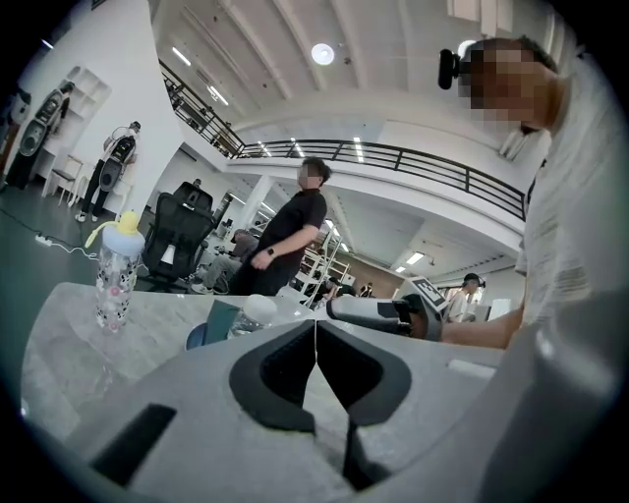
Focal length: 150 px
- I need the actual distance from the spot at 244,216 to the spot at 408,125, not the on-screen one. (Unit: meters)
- 4.43 metres.
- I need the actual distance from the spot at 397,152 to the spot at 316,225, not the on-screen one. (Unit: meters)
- 2.76 metres.
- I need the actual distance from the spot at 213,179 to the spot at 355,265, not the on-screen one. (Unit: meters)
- 6.18 metres.
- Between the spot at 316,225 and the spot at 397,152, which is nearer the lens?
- The spot at 316,225.
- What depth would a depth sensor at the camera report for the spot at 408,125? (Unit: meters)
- 2.56 metres.
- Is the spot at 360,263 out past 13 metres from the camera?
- No.
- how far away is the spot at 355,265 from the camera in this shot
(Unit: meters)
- 5.60 metres.
